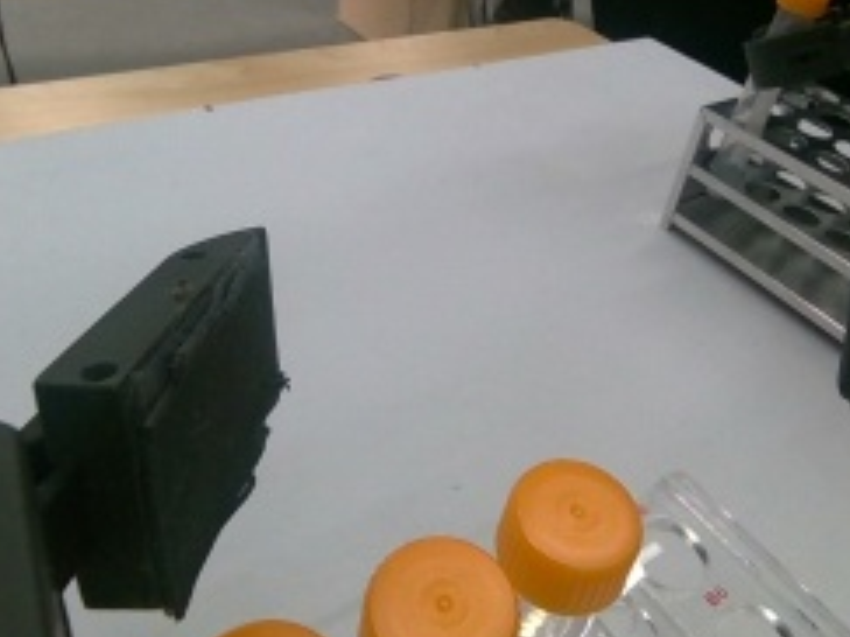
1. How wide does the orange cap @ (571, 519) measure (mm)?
19 millimeters
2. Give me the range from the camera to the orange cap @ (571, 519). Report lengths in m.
0.112 meters
